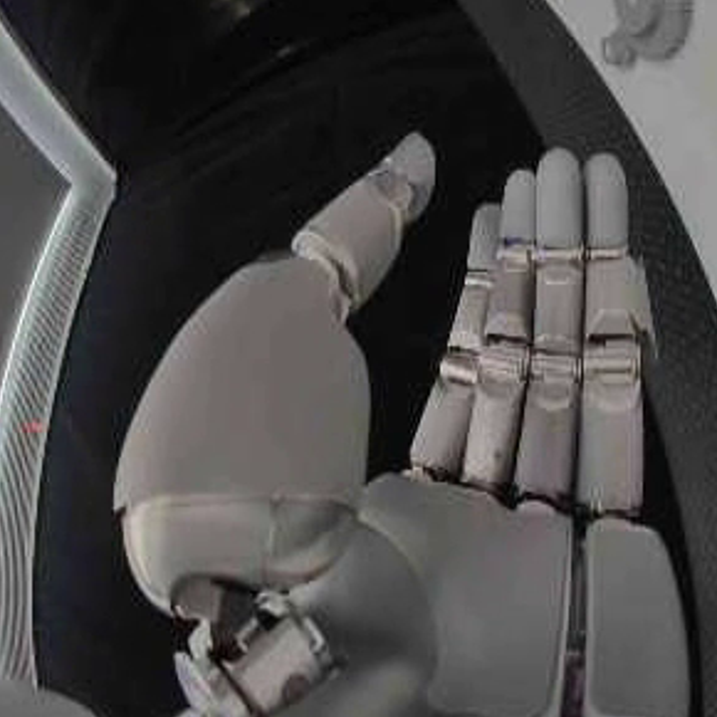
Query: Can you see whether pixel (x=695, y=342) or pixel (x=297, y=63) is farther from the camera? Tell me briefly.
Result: Looking at pixel (x=695, y=342) and pixel (x=297, y=63), the one further back is pixel (x=297, y=63).
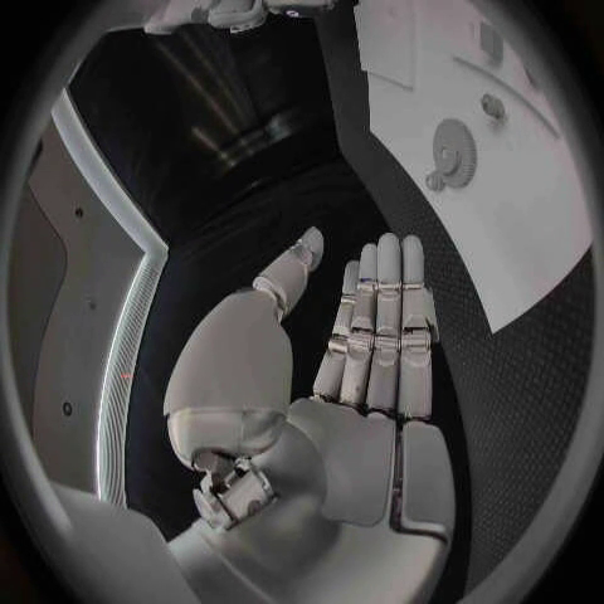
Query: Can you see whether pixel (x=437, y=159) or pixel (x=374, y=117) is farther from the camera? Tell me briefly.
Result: Looking at pixel (x=437, y=159) and pixel (x=374, y=117), the one further back is pixel (x=374, y=117).
